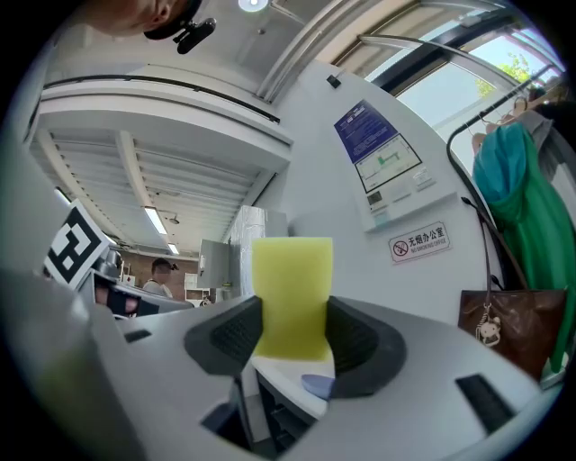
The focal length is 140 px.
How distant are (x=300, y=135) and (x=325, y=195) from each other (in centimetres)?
94.6

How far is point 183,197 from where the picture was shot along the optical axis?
2.065 meters

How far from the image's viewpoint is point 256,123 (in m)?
1.222

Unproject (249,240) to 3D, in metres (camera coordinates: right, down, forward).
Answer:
(-0.275, 0.073, 0.859)

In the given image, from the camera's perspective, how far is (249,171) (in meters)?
1.847

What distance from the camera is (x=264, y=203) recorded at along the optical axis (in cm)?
186.7

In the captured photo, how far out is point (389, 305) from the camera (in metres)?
0.471

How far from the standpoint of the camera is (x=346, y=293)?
25.81 inches

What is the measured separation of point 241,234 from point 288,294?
2.706ft

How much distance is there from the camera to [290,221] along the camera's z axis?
4.036 feet

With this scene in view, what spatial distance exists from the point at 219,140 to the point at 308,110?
1.076 meters

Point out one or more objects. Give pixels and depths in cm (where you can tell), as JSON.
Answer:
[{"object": "plate", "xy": [318, 386]}, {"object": "scrubber", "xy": [290, 293], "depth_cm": 9.8}]

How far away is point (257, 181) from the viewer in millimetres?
1948

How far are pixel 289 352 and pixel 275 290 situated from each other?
59 mm

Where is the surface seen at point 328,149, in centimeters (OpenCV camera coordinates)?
(27.9, -62.0, 94.9)

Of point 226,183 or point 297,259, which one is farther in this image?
point 226,183

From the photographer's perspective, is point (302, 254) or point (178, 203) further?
point (178, 203)

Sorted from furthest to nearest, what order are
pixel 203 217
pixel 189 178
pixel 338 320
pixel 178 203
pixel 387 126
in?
1. pixel 203 217
2. pixel 178 203
3. pixel 189 178
4. pixel 387 126
5. pixel 338 320
